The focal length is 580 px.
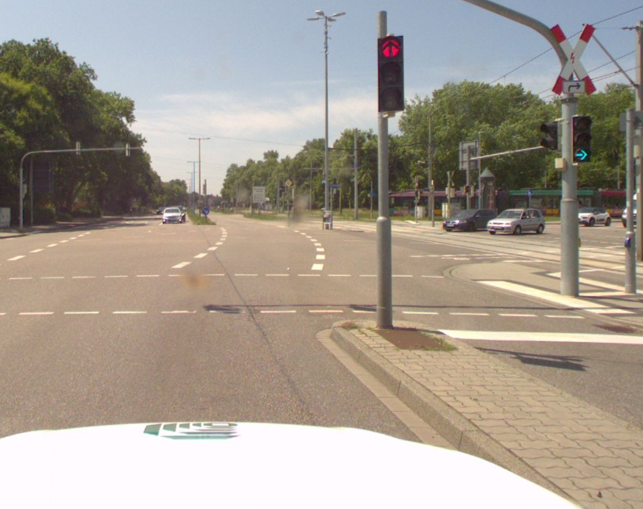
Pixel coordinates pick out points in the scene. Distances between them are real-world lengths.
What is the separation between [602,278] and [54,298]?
39.9 feet

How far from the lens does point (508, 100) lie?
8524 centimetres

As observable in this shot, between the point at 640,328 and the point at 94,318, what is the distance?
7284 mm

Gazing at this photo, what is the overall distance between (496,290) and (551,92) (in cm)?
366

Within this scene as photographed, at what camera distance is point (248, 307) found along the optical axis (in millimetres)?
8691

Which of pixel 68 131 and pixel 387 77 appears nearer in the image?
pixel 387 77

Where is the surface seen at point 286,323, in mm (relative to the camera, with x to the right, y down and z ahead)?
(-518, 862, 7519)

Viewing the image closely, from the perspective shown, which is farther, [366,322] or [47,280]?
[47,280]

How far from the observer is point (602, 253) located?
912 inches

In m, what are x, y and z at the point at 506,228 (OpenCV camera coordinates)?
(9.93, -1.61, 36.54)

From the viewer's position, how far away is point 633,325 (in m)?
9.16

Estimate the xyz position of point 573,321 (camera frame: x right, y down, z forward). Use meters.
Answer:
(3.25, 0.85, 9.05)

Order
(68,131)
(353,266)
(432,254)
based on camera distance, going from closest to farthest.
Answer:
(353,266)
(432,254)
(68,131)

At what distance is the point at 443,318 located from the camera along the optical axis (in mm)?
8629

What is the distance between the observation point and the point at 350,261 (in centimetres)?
1654

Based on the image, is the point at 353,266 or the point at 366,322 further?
the point at 353,266

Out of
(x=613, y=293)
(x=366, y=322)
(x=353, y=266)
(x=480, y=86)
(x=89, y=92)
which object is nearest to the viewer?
(x=366, y=322)

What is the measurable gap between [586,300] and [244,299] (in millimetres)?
5807

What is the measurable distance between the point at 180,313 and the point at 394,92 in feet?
13.2

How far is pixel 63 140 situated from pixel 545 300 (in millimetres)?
37115

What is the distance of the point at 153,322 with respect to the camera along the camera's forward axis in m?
7.34

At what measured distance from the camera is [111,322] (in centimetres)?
713

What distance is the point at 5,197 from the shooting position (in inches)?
1523
